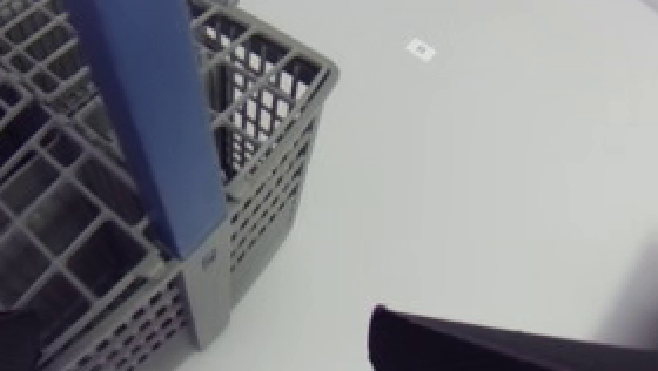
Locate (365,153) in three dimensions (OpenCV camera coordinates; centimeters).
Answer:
(2.1, -1.8, 30.5)

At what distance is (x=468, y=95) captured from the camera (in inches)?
13.45

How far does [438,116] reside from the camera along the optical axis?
32.8 centimetres

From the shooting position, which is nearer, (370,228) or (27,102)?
(27,102)

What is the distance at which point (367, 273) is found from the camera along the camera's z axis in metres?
0.269

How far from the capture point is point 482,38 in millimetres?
373

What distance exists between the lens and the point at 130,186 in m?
0.136

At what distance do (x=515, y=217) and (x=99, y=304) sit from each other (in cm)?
24.4

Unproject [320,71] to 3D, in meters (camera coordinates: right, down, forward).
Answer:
(-0.002, -0.036, 0.169)

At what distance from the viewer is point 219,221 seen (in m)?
0.136

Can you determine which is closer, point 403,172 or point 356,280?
point 356,280

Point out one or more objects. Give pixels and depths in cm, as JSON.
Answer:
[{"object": "basket", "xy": [24, 167], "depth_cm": 13.6}]

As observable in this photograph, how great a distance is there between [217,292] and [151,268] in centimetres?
5.7

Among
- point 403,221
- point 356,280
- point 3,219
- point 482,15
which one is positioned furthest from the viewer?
point 482,15

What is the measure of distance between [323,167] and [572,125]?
0.183 metres

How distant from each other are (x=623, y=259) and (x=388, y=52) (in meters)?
0.204

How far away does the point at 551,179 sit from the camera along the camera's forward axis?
1.042 feet

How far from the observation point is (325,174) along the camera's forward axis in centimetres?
29.4
